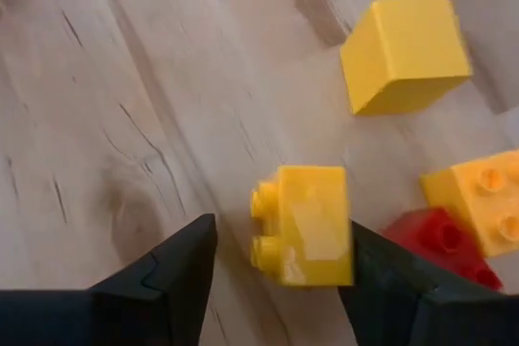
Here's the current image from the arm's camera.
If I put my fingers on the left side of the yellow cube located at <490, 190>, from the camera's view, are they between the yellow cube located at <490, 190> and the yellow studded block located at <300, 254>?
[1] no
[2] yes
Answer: [2]
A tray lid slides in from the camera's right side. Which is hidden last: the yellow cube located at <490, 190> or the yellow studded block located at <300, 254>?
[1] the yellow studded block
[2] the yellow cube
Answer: [1]
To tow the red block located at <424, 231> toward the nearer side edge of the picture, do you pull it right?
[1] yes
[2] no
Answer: [1]
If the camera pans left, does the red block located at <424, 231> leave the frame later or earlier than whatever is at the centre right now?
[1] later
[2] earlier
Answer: [2]
